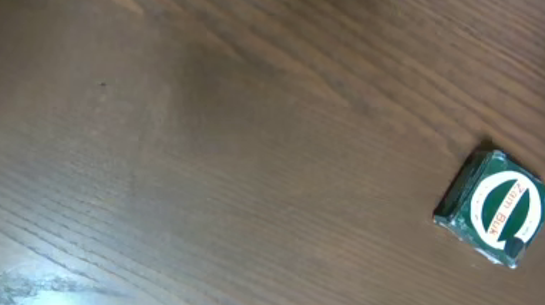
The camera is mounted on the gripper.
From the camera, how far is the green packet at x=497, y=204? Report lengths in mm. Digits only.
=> 326
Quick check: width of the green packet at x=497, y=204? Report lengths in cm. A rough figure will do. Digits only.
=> 7
